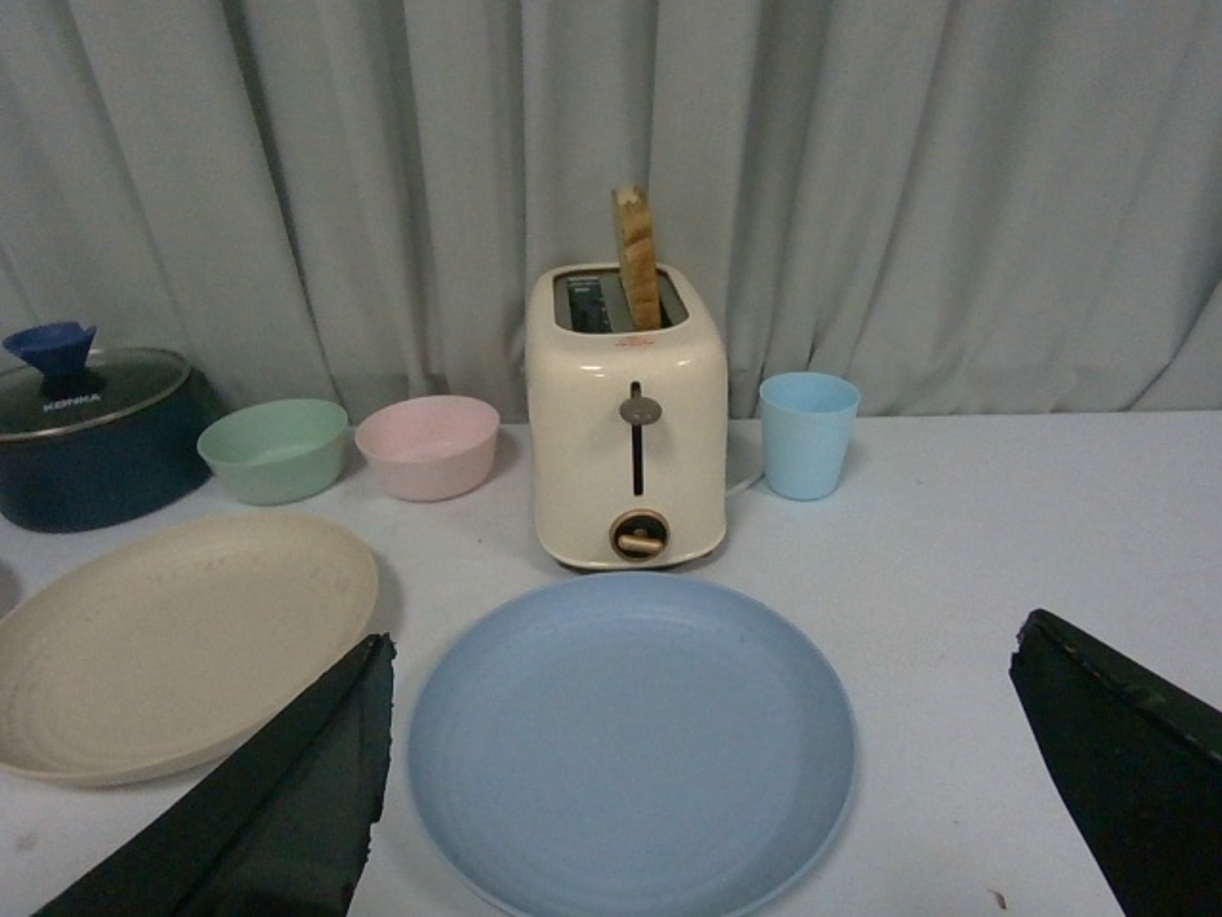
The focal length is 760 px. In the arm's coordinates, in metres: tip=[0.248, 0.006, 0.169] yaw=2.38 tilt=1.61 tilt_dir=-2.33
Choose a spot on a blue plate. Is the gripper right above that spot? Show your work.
Blue plate: at (631, 740)
Spot straight below the gripper: below the image
Error right in the image ≈ -0.006 m
Error up in the image ≈ 0.206 m
Image right, in the arm's axes = (cos(yaw), sin(yaw)) = (cos(2.38), sin(2.38)) = (-0.724, 0.690)
Image up, in the arm's axes = (-sin(yaw), cos(yaw)) = (-0.690, -0.724)
Move = error right · image right + error up · image up = -0.006 · (-0.724, 0.690) + 0.206 · (-0.690, -0.724) = (-0.138, -0.153) m
Goal = tip + move = (0.248, 0.006) + (-0.138, -0.153) = (0.110, -0.147) m
Length of the move = √((-0.138)² + (-0.153)²) = 0.206 m
Lined up (within 0.02 m)? 0.206 ≥ 0.02, so no
